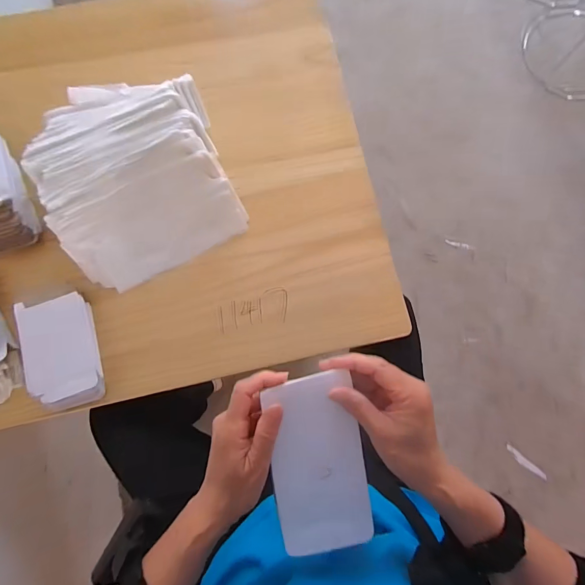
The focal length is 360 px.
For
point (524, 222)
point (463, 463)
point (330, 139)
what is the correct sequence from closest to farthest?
1. point (330, 139)
2. point (463, 463)
3. point (524, 222)

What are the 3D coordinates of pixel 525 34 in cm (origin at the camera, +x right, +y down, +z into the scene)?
(74.0, -82.0, 115.2)

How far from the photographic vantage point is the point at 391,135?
1336 mm

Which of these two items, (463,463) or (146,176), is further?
(463,463)

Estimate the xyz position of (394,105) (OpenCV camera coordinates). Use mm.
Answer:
(368, -678, 1311)

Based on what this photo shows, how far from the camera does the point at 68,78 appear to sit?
69.2cm

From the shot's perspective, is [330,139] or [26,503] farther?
[26,503]

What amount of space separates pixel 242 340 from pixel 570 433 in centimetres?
99.0

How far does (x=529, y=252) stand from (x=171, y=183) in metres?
1.017

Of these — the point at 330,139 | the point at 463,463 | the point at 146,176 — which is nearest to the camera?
the point at 146,176

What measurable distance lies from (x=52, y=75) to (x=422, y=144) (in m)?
1.115

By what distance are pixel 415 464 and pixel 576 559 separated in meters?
0.164

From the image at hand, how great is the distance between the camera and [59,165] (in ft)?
1.876

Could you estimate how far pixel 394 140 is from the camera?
133.4 centimetres

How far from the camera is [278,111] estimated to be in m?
0.627

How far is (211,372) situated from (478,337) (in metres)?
0.801

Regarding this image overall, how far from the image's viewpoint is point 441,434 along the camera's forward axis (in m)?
1.005

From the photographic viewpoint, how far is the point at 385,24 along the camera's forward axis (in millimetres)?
1253

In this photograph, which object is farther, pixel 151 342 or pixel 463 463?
pixel 463 463

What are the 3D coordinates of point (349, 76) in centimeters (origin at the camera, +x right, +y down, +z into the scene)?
(20.8, -78.6, 131.6)

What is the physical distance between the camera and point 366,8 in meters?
1.259

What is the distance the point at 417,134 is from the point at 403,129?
53 millimetres

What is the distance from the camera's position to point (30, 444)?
28.64 inches
